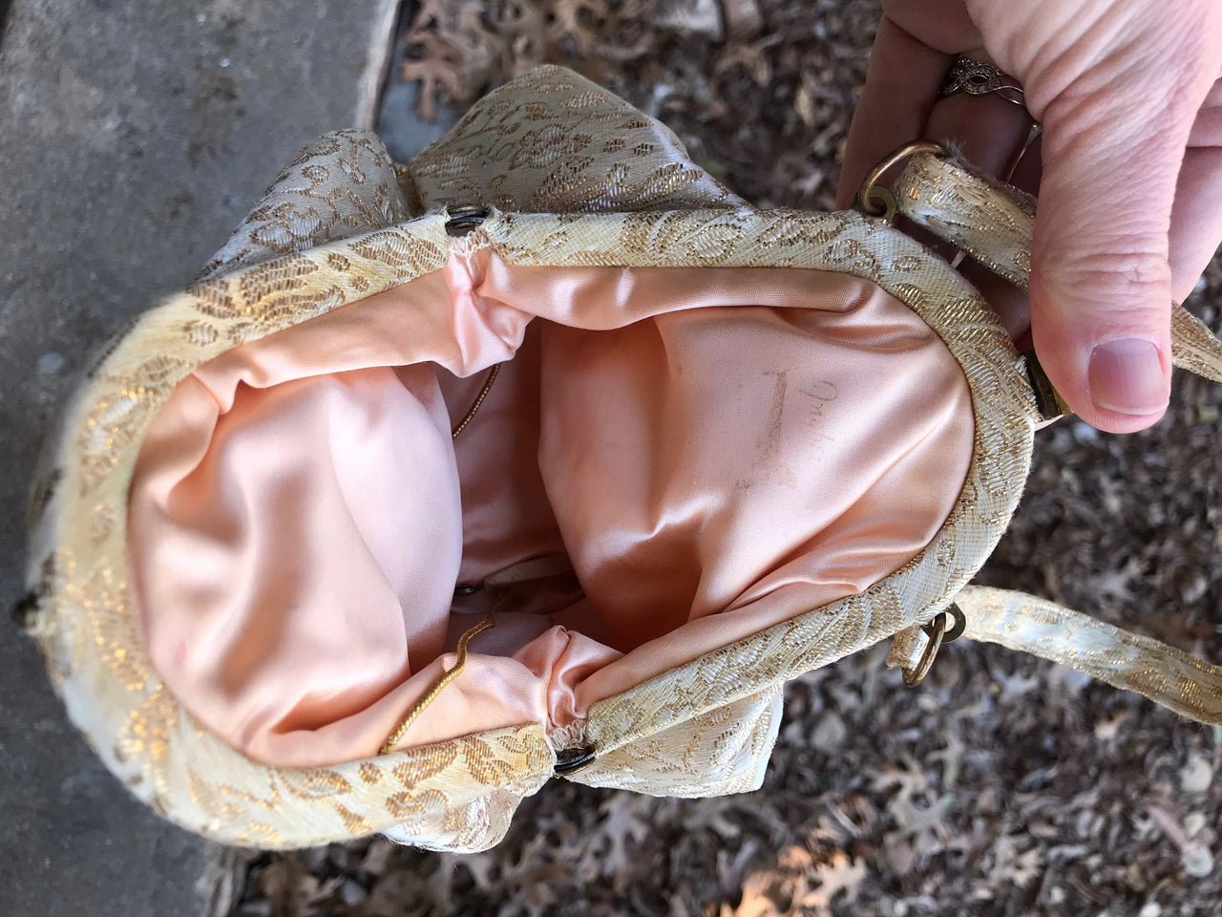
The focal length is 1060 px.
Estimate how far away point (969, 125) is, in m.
0.19
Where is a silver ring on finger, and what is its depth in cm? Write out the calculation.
Pixel: (980, 81)
Opposite edges: (946, 74), (1021, 91)
Size in the image = √((1021 − 946)² + (91 − 74)²) = 77 px
Actual size ≈ 1.4 cm
Depth = focal length × actual size ÷ size in the image = 1060 × 1.4 ÷ 77 = 19.3 cm
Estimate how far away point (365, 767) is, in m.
0.11
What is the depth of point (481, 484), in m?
0.17
